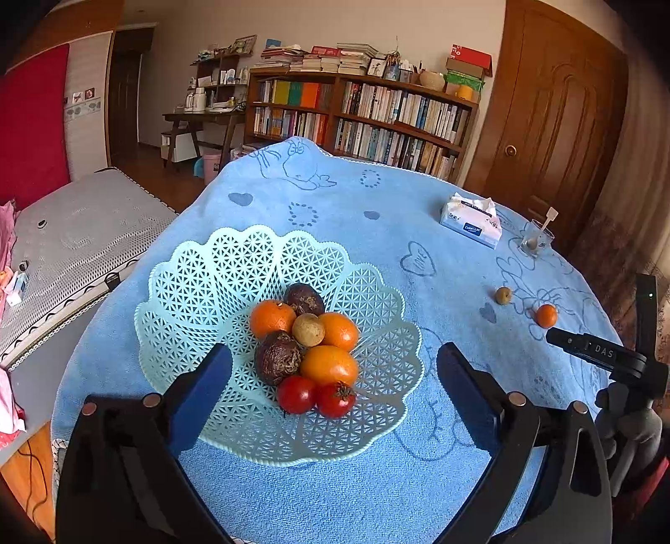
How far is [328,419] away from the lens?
16.0 cm

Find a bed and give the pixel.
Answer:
(76, 246)

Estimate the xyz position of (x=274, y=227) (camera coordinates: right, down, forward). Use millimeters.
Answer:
(-76, -62, 333)

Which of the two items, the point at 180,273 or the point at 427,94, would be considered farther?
the point at 427,94

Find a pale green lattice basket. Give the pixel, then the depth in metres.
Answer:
(201,289), 0.207 metres

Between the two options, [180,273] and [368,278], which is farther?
[368,278]

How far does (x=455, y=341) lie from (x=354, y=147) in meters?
1.48

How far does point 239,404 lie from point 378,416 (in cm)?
9.7

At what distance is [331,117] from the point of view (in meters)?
1.41

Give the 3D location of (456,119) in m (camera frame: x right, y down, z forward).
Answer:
(0.654, -0.816, 1.063)

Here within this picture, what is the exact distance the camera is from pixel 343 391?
0.16 meters

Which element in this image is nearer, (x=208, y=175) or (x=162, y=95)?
(x=208, y=175)

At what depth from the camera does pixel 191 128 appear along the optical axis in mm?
2320

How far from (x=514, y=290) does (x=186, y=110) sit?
2845mm

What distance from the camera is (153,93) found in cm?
270.5

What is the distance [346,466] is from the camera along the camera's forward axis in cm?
14.7

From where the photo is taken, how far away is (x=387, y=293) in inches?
9.46

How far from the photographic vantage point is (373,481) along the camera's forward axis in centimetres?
14.0

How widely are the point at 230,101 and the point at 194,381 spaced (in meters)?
2.59

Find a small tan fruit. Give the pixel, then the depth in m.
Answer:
(308,330), 0.188 m

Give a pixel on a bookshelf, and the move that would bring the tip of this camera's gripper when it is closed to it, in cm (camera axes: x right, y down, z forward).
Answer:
[360,112], offset (17.1, -101.0, 120.1)
